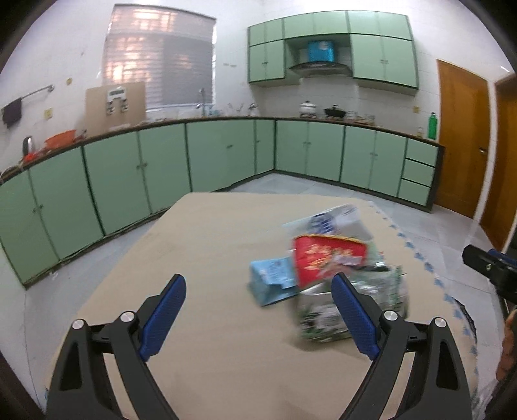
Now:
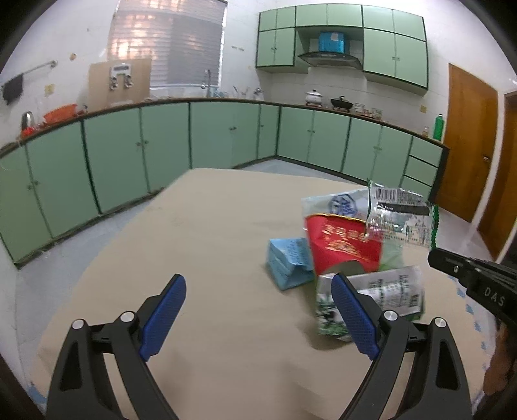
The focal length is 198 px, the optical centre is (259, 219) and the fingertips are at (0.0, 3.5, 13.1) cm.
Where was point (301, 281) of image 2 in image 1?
[280, 298]
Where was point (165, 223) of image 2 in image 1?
[161, 249]
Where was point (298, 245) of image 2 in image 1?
[278, 265]
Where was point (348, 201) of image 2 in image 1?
[327, 220]
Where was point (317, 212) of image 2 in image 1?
[299, 234]
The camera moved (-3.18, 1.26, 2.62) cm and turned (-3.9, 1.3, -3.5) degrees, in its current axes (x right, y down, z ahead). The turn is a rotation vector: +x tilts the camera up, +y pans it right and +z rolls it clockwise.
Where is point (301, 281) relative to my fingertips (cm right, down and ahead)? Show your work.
Same point in image 1: (280, 298)
Lens distortion: small
Corrected for the turn = (280, 298) rotated by (3.9, -1.3, 3.5) degrees = (271, 284)
Parallax in x = 271 - 301 = -30 px
Pixels from centre = 271 - 259 = 12 px
Depth = (focal length * move right - pixels from centre * move ahead) / parallax = (198 * (-3.18) - 12 * 2.62) / (-30) = (-629.64 - 31.44) / (-30) = -661.08 / (-30) = 22.0 cm
Right of the camera: about 5.0 cm
Down from the camera: about 7.2 cm
From the fingertips = (right, down, depth) - fingertips = (5.0, 7.2, 22.0) - (0.0, 3.5, 13.1) = (5.0, 3.7, 8.9) cm
Would closing now pinch that exact spot? no
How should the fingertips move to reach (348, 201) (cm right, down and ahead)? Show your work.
Same point in image 1: (327, 220)
Lens distortion: too large to triangulate
Depth by eye: about 23.5 cm
Right of the camera: about 11.5 cm
Down from the camera: about -2.3 cm
From the fingertips = (right, down, depth) - fingertips = (11.5, -2.3, 23.5) - (0.0, 3.5, 13.1) = (11.5, -5.8, 10.4) cm
Would closing now pinch that exact spot? no
